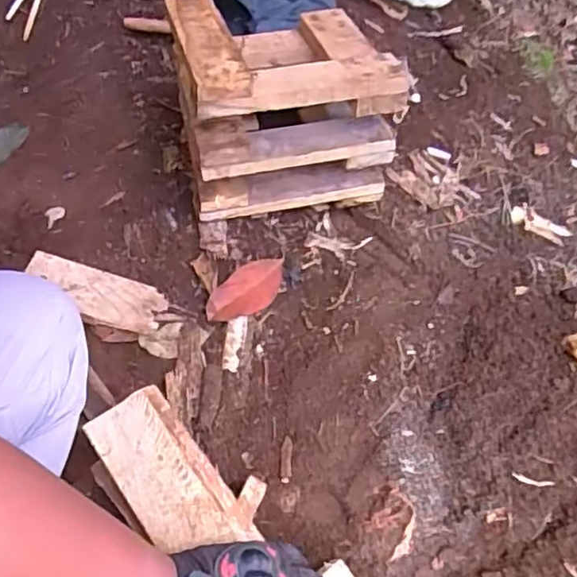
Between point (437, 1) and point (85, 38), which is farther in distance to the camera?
point (437, 1)

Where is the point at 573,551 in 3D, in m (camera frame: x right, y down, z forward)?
(0.285, 0.270, 0.667)

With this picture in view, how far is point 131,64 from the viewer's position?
999mm

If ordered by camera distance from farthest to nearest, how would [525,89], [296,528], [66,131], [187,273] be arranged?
[525,89] → [66,131] → [187,273] → [296,528]

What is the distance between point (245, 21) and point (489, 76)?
1.472 feet

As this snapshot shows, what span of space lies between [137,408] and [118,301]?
203mm

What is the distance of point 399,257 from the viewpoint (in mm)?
836

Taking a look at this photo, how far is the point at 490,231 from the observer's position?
934 millimetres

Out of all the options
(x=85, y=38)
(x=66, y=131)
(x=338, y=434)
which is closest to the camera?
(x=338, y=434)

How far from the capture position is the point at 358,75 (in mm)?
736

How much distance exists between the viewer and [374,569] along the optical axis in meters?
0.62

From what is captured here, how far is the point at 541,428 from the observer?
0.74 m

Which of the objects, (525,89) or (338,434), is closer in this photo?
(338,434)

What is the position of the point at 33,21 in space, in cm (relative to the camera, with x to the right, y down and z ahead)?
(-41.3, -42.9, 99.7)

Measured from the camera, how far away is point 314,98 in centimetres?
71.3

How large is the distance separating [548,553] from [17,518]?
54.2 cm

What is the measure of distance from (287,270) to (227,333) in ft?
0.40

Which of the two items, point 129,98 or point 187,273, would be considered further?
point 129,98

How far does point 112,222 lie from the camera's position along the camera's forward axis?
79.9cm

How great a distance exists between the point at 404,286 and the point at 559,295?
23.9 centimetres

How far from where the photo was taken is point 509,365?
78.6 centimetres

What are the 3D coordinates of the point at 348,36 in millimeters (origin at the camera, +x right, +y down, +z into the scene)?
(70, -315, 840)

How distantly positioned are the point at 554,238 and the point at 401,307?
0.32 meters
